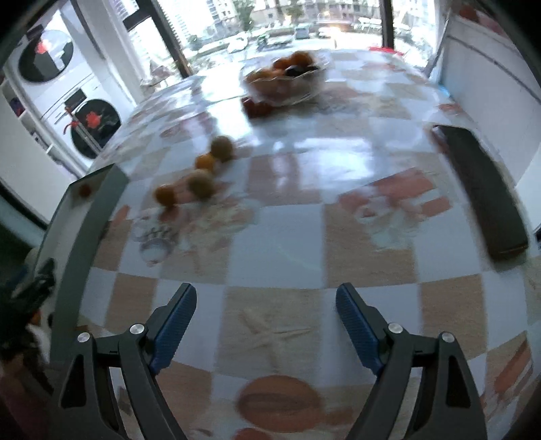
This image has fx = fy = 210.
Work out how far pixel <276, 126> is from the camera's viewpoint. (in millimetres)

Estimated at 220 millimetres.

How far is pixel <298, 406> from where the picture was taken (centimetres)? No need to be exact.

Around 9 centimetres.

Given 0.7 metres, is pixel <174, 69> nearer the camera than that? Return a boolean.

False

